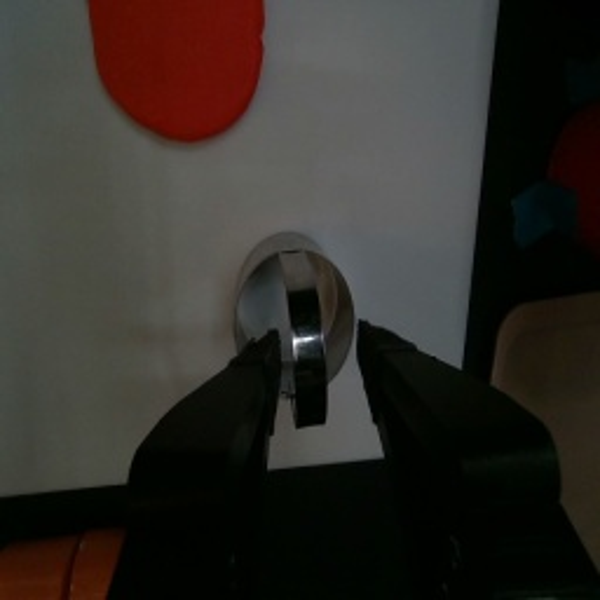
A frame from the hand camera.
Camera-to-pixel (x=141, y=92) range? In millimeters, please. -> 166 mm
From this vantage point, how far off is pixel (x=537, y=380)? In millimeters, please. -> 232 mm
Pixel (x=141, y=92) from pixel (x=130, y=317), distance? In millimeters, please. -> 85 mm
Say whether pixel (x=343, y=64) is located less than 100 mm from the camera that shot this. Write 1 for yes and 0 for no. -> 0
